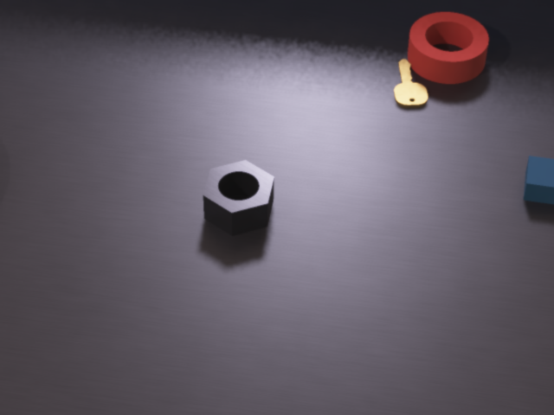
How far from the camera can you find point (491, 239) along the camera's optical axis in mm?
798

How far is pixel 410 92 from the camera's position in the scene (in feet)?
2.897

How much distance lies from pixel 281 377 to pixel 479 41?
29.5 cm

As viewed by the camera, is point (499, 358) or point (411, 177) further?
point (411, 177)

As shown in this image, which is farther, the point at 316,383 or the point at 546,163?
the point at 546,163

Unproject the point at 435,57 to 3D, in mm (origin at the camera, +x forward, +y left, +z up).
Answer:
(883, -104, 98)

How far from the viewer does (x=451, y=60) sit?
88.1 centimetres

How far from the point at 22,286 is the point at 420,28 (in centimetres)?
32.2

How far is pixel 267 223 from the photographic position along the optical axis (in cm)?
80.2

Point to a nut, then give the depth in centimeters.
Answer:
[238, 184], 81.4 centimeters

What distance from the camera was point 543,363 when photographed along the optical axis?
73.4 centimetres

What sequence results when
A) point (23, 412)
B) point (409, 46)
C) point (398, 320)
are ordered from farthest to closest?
point (409, 46), point (398, 320), point (23, 412)

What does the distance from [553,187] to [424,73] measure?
13.5cm

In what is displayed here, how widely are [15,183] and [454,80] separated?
293 mm

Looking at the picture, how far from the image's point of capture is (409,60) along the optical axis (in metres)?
0.907

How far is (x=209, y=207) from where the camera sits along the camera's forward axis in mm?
795

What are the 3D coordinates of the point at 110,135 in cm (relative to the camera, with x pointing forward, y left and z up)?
(85.6, 10.5, 4.6)

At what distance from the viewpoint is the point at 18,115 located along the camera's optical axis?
86.8cm
